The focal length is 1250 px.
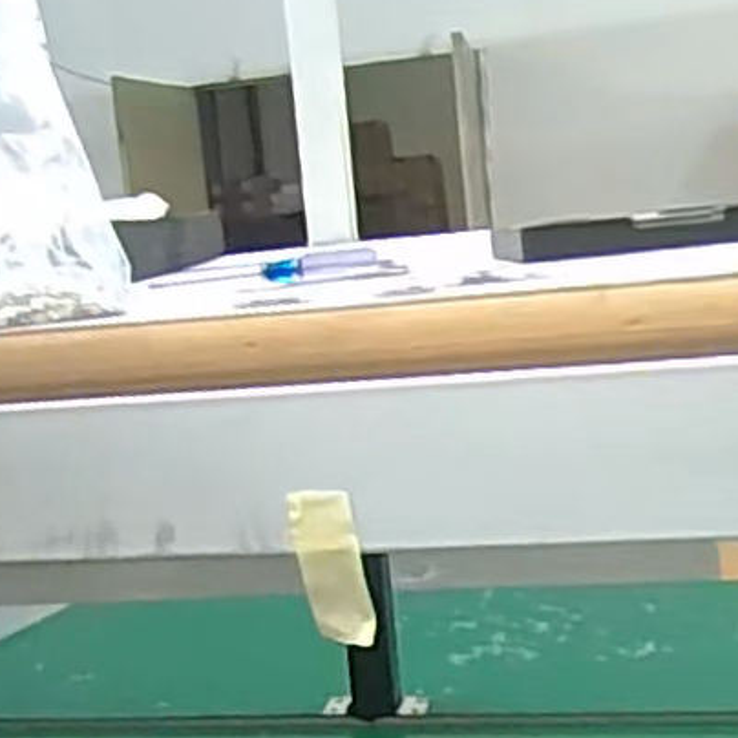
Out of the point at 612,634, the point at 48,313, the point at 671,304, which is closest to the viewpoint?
the point at 671,304

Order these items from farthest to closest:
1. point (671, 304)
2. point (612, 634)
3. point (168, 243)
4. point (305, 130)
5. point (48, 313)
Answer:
point (612, 634), point (305, 130), point (168, 243), point (48, 313), point (671, 304)

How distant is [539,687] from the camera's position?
1269 mm

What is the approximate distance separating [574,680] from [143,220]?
692mm

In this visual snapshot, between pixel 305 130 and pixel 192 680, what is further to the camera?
pixel 192 680

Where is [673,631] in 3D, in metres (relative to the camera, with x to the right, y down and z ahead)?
(0.326, 0.281, 1.354)

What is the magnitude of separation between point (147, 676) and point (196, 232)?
660 millimetres

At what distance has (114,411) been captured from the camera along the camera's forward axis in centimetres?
29.9

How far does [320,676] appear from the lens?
1.585 metres

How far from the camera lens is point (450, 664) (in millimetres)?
1307

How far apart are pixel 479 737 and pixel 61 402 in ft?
3.426

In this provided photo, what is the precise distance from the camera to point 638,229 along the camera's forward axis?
0.519 meters

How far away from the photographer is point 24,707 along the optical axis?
4.477 feet

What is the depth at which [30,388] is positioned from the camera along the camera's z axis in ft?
0.977

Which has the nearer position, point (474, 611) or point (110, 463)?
point (110, 463)

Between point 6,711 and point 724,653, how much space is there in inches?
30.26

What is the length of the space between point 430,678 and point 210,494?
1025mm

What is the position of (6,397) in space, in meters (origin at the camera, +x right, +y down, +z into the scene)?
(-0.088, 0.007, 0.300)

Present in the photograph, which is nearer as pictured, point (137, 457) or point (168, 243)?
point (137, 457)

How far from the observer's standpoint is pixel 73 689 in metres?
1.393

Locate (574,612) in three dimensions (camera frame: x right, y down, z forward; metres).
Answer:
(0.238, 0.282, 1.456)

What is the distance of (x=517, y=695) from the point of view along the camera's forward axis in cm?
125.8
